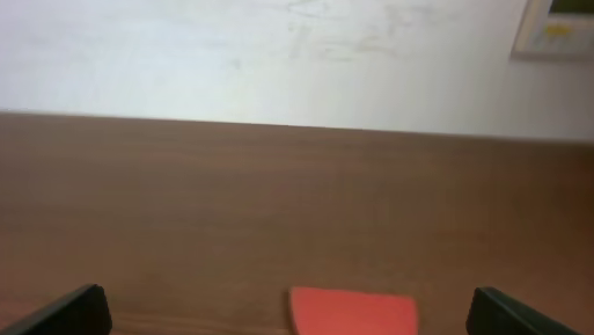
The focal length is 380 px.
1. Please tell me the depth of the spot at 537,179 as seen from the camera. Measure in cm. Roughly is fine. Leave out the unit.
52
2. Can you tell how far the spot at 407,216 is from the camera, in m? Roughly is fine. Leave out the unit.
0.43
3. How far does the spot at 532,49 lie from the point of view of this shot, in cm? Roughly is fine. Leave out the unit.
56
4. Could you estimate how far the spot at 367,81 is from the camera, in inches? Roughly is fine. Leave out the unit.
24
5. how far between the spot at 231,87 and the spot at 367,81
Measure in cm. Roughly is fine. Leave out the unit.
22
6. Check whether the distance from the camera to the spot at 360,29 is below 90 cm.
yes
